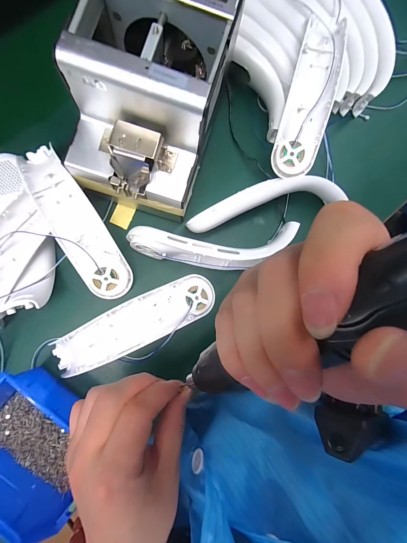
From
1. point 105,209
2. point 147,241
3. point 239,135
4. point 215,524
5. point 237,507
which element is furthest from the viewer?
point 239,135

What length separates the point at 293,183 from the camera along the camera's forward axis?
318mm

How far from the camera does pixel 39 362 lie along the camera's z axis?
323 millimetres

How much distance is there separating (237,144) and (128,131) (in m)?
0.173

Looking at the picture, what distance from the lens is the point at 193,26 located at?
24.6cm

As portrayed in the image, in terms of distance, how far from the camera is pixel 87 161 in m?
0.269

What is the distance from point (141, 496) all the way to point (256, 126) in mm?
413

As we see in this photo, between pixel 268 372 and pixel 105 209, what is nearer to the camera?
pixel 268 372

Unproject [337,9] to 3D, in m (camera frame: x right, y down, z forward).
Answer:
(0.170, -0.333, 0.346)

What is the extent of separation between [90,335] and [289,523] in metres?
0.240

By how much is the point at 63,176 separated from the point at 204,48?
197mm

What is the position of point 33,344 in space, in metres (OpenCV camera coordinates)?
(-0.202, 0.086, 0.325)

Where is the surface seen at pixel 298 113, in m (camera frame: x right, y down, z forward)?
(0.113, -0.187, 0.322)

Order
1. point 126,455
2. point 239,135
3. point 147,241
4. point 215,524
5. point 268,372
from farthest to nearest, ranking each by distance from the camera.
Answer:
point 239,135, point 147,241, point 215,524, point 126,455, point 268,372

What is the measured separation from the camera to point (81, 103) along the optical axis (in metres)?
0.267

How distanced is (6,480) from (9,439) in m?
0.039

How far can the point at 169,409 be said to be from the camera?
0.664ft

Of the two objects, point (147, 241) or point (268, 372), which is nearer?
point (268, 372)

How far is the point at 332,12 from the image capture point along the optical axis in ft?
1.139

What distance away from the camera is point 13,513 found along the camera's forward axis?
10.10 inches

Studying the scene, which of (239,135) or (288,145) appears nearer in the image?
(288,145)

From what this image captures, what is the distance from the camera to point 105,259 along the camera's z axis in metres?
0.307

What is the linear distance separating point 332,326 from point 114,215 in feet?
1.027
